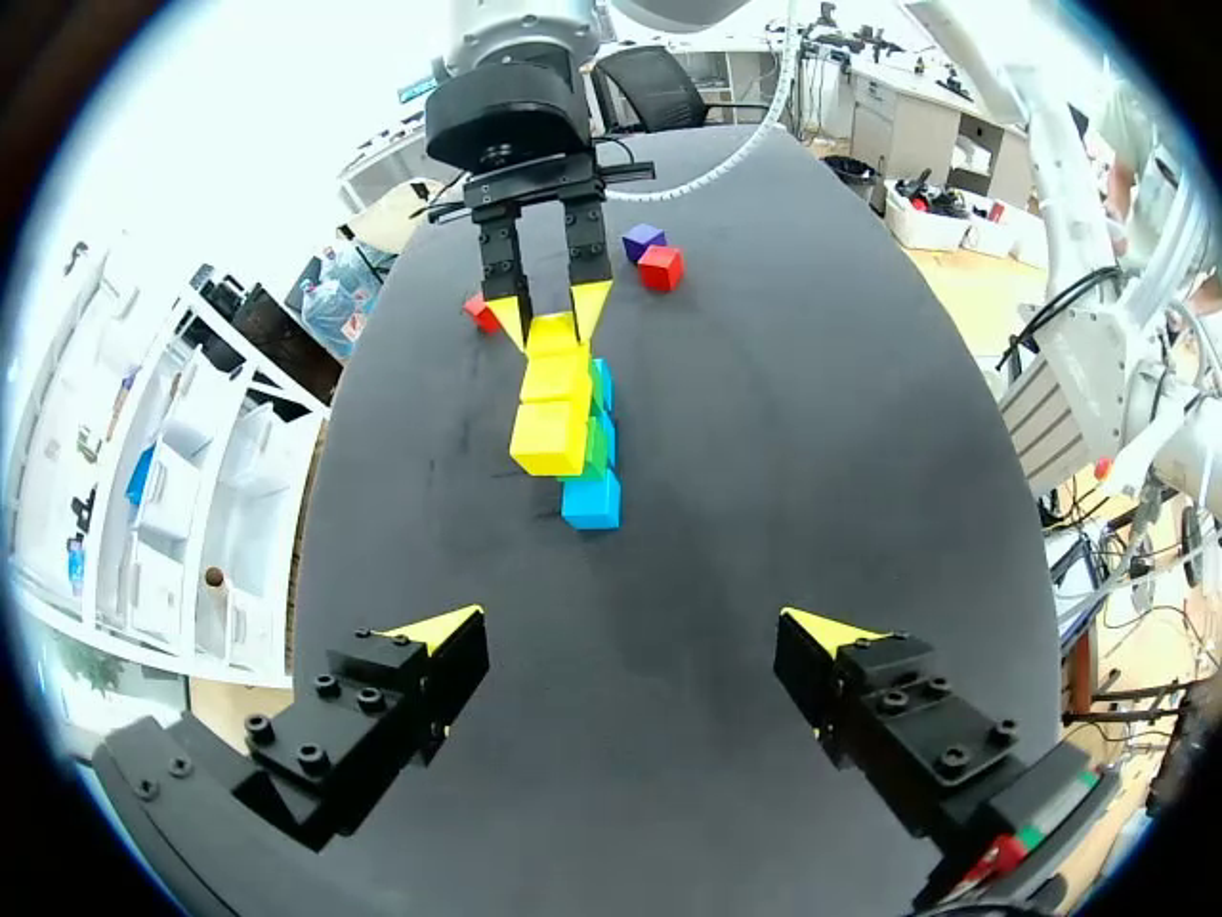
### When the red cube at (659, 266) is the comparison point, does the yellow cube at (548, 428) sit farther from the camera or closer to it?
closer

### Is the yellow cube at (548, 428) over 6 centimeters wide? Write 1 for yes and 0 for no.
0

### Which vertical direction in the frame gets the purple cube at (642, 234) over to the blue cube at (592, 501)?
down

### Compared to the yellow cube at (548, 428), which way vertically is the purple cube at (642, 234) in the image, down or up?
up

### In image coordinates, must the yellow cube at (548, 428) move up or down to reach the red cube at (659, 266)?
up

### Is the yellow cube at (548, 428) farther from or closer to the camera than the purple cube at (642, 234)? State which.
closer

